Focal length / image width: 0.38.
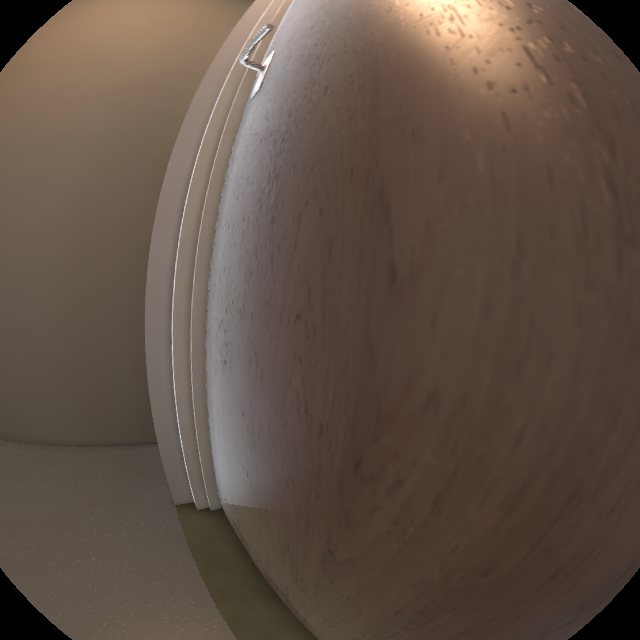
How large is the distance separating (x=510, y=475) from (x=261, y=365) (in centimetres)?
20.4

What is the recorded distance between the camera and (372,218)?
0.117 m

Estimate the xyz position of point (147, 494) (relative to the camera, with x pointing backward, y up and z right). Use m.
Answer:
(-0.413, -0.463, -0.457)

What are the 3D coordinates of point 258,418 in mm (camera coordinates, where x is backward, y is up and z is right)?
(-227, -99, -62)

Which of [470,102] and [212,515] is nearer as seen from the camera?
[470,102]

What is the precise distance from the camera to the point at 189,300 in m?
0.390

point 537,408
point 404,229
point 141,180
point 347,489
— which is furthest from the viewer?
point 141,180

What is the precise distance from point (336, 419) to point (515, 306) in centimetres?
11.2

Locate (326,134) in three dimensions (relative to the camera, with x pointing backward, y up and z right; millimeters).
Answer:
(-148, 141, 5)

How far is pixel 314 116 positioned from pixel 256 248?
0.141 m

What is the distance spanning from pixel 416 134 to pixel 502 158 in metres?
0.048

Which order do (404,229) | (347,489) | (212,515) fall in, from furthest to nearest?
(212,515)
(347,489)
(404,229)

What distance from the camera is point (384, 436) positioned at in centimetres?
10.9

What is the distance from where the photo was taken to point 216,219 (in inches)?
15.12

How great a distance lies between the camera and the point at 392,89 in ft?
0.320

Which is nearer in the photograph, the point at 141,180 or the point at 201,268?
the point at 201,268

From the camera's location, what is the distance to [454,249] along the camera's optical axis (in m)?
0.084

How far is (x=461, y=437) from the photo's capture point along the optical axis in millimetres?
78

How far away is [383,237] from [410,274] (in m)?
0.025

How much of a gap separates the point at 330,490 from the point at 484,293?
0.151 meters

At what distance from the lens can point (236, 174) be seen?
32.5cm

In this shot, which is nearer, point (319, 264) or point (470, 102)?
point (470, 102)

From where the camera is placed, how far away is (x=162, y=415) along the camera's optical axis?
0.401 m
